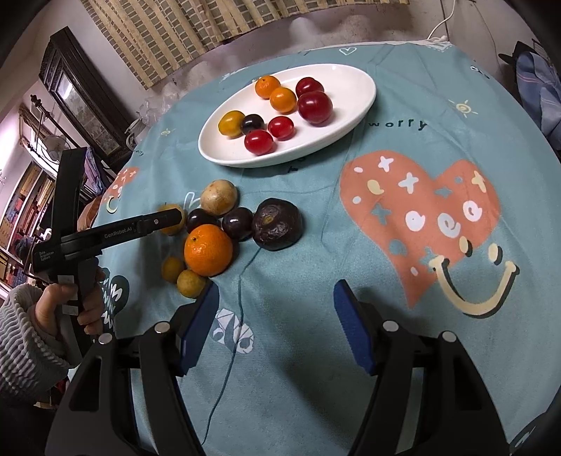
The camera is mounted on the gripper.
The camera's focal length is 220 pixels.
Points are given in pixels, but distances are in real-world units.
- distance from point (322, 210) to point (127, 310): 266 mm
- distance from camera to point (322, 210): 179 mm
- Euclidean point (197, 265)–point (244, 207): 80 mm
